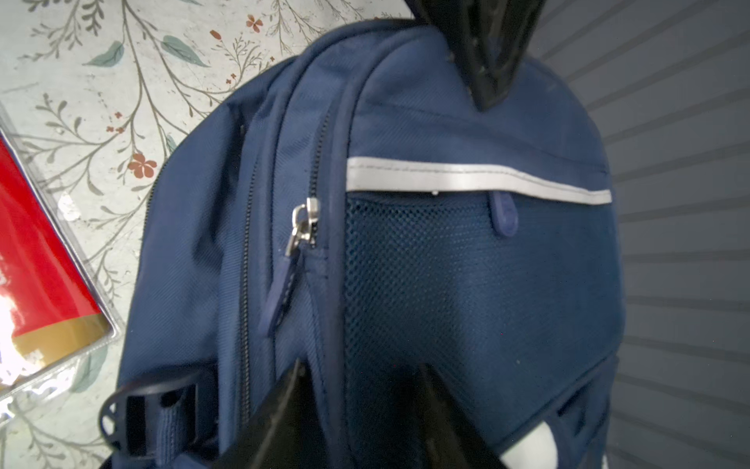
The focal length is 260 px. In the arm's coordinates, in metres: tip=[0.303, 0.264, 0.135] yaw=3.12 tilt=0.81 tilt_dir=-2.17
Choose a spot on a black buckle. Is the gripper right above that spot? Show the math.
Black buckle: at (131, 409)
Where the gripper would land: (359, 378)
Offset right in the image: about -0.073 m
Offset up in the image: about -0.018 m
Image right, in the arm's axes = (cos(yaw), sin(yaw)) = (cos(3.12), sin(3.12)) = (-1.000, 0.022)
Image up, in the arm's axes = (-sin(yaw), cos(yaw)) = (-0.022, -1.000)
Move = offset right * image right + offset up * image up = -0.073 * (-1.000, 0.022) + (-0.018) * (-0.022, -1.000) = (0.073, 0.016) m
Goal = tip + move = (0.303, 0.264) + (0.073, 0.016) = (0.376, 0.280) m
Distance to move = sqrt(0.073^2 + 0.016^2) = 0.075 m
Lined up (within 0.02 m)? 0.075 >= 0.02, so no
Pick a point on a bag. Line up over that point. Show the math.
Bag: at (376, 230)
Where the gripper would land: (359, 378)
Offset right in the image: about -0.006 m (as if seen from straight overhead; perspective puts the point's pixel right of the landing spot)
Offset up in the image: about 0.047 m
Image right, in the arm's axes = (cos(yaw), sin(yaw)) = (cos(3.12), sin(3.12)) = (-1.000, 0.022)
Image up, in the arm's axes = (-sin(yaw), cos(yaw)) = (-0.022, -1.000)
Move = offset right * image right + offset up * image up = -0.006 * (-1.000, 0.022) + 0.047 * (-0.022, -1.000) = (0.005, -0.047) m
Goal = tip + move = (0.303, 0.264) + (0.005, -0.047) = (0.308, 0.217) m
Distance to move = sqrt(0.005^2 + (-0.047)^2) = 0.047 m
Already lined up (within 0.02 m)? 0.047 >= 0.02, so no
